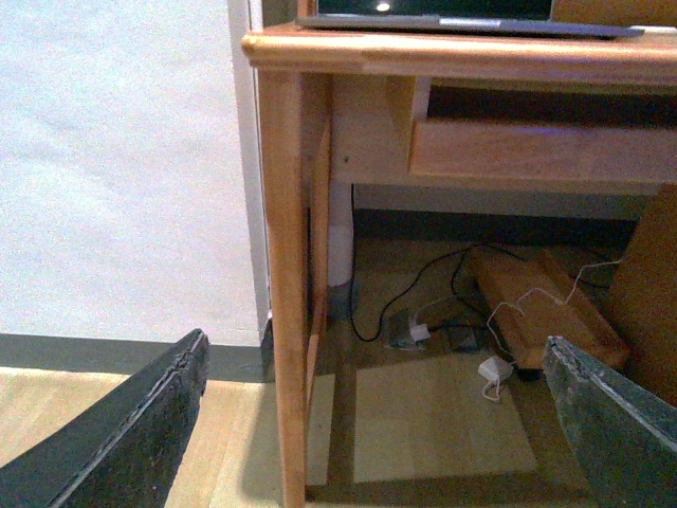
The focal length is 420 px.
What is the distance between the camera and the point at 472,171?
37.4cm

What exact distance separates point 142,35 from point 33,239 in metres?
0.449

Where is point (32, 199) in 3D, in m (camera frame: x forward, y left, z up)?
(0.744, 0.544, 0.108)

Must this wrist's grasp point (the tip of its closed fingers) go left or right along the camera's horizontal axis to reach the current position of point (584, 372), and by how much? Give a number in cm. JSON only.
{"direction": "right", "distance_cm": 4.2}

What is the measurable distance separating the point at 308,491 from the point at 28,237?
711 millimetres

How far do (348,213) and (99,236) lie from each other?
515mm

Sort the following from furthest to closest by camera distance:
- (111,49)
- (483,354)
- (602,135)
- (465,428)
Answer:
(483,354), (465,428), (111,49), (602,135)

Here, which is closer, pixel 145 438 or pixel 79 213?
pixel 145 438

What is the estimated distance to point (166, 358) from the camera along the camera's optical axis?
3.40 inches

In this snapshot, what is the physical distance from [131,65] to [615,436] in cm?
72.9

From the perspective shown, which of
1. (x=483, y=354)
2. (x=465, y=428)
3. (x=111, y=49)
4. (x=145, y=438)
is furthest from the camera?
(x=483, y=354)

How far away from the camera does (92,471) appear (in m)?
0.060

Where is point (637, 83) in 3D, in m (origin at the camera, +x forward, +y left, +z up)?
(0.312, -0.224, 0.132)

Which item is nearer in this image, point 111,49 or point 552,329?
point 111,49

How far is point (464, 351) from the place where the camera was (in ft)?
3.619

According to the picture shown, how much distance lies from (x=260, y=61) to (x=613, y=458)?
1.061ft

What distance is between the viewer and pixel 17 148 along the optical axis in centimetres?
69.5

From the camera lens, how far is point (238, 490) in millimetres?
782

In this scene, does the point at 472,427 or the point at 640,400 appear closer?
the point at 640,400

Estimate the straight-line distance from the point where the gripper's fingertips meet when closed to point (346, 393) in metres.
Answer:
0.925

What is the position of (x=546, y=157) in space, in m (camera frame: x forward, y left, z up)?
(0.361, -0.179, 0.089)

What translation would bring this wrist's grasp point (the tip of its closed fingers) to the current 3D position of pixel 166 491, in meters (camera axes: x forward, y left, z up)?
(-0.017, 0.043, -0.025)

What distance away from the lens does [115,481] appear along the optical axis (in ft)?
0.218

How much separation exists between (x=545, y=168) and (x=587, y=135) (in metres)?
0.040

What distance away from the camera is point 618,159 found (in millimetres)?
358

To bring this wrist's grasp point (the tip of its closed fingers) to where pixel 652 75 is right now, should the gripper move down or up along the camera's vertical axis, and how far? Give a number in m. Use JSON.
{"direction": "up", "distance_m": 0.157}

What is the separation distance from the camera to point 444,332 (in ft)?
3.822
